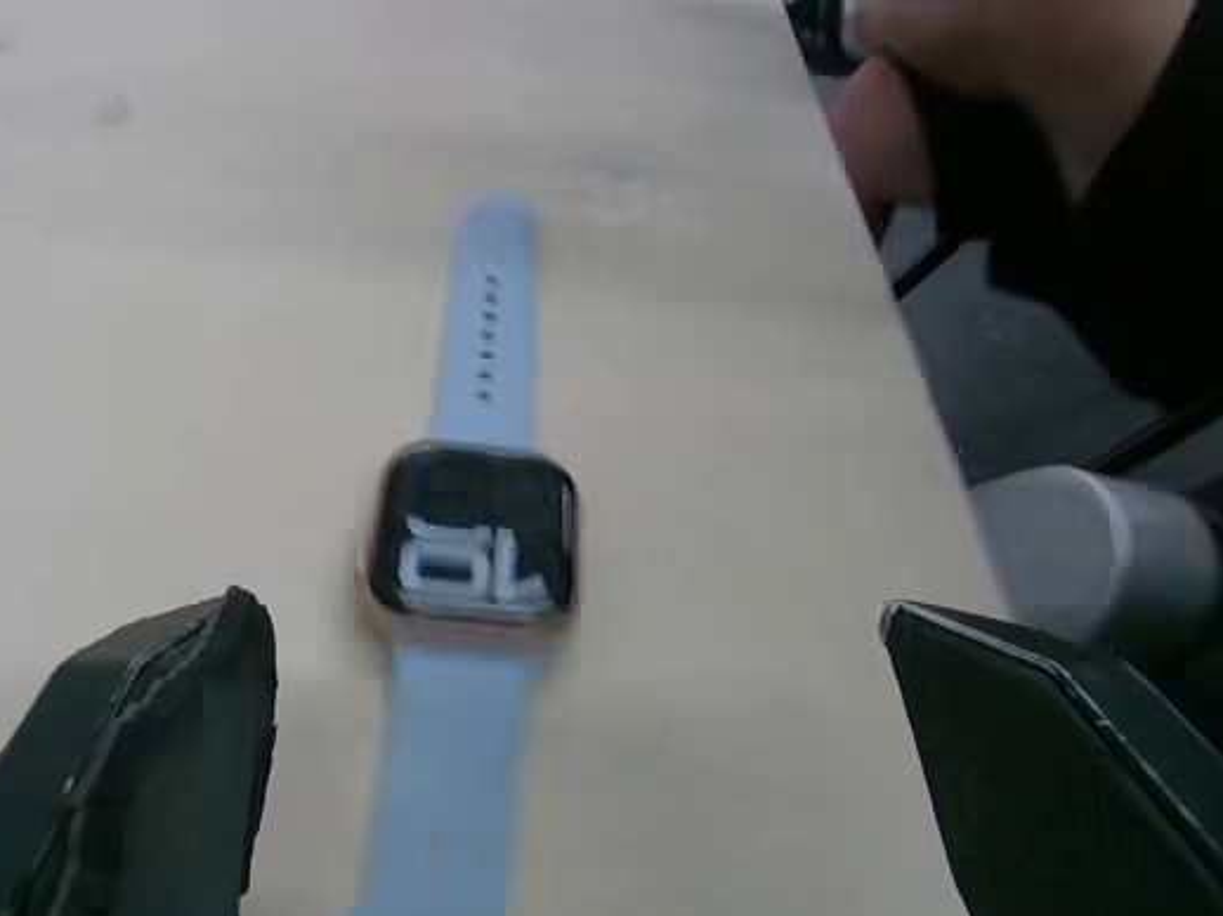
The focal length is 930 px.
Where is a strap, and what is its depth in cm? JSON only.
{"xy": [487, 407], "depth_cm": 19.8}
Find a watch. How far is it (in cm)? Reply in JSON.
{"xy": [471, 548], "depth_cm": 16.2}
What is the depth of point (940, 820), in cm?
8.9
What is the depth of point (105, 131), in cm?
26.2
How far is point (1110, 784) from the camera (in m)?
0.065
